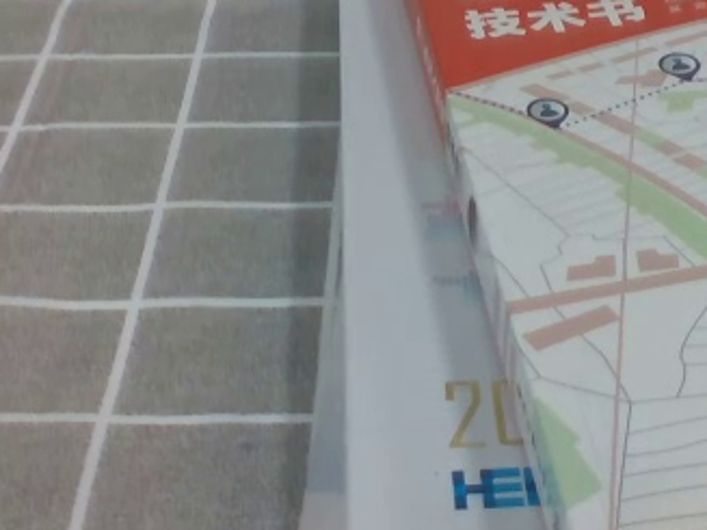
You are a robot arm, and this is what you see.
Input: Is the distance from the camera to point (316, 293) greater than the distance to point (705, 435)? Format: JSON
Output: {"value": true}
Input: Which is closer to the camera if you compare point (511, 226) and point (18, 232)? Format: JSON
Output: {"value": "point (511, 226)"}
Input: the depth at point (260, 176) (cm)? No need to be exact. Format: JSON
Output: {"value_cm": 37}
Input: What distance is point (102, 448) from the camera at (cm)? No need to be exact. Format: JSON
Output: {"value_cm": 30}
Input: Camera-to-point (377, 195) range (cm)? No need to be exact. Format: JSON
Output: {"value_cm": 33}
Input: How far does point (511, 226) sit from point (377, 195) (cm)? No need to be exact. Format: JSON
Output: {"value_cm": 5}
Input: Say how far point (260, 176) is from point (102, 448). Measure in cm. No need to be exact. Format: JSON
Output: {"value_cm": 10}
